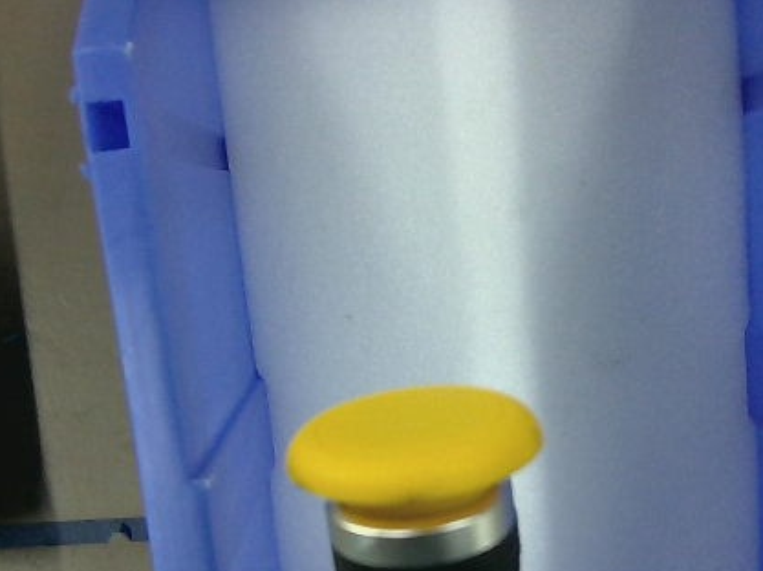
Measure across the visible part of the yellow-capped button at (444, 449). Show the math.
Real size ≈ 4.4 cm
Endpoints: (290, 469), (540, 438)
Size in the image = √((540 - 290)² + (469 - 438)²) = 252 px
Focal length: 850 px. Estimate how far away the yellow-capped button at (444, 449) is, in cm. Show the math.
Depth = focal length · real size / size in the image = 850 · 4.4 / 252 = 14.8 cm
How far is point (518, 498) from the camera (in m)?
0.307
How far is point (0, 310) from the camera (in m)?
0.325
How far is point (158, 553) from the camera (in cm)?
19.7
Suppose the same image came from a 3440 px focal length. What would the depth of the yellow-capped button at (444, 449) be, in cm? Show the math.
Depth = focal length · real size / size in the image = 3440 · 4.4 / 252 = 60.1 cm
